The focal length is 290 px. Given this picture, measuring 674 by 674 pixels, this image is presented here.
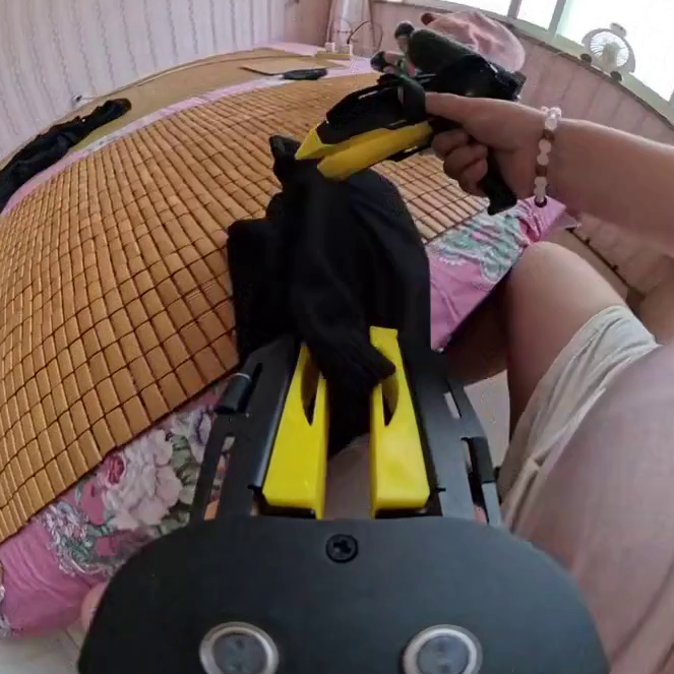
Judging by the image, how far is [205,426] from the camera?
9.09 inches

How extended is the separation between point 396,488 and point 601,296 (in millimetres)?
334

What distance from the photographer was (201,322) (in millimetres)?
275

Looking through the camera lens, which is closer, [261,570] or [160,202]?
[261,570]

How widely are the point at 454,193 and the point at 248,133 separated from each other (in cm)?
42.6

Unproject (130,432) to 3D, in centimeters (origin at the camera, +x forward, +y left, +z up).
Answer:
(21.7, 19.0, -8.9)

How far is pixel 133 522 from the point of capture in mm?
189

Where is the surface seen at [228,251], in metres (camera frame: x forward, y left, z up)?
(0.317, 0.130, 0.100)

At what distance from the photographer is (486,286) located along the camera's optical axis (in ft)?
1.163

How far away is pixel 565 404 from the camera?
0.616 feet

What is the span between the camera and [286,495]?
0.063 metres

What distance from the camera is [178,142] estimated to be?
1.525 ft

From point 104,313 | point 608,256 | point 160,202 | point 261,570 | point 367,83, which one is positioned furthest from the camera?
point 608,256

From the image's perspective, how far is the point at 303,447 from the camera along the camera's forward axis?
2.92 inches

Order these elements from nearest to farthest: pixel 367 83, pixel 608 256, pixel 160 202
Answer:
pixel 160 202, pixel 367 83, pixel 608 256

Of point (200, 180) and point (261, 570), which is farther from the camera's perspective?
point (200, 180)

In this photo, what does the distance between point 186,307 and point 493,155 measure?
1.070 feet

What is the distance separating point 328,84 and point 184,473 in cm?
101.1

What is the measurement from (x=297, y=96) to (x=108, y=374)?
792 millimetres

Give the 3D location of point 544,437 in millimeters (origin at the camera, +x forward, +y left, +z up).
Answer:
(188, -168, -85)

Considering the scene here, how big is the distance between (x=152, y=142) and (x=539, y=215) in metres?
0.829

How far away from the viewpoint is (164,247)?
32.2 cm

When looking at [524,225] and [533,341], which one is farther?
[524,225]
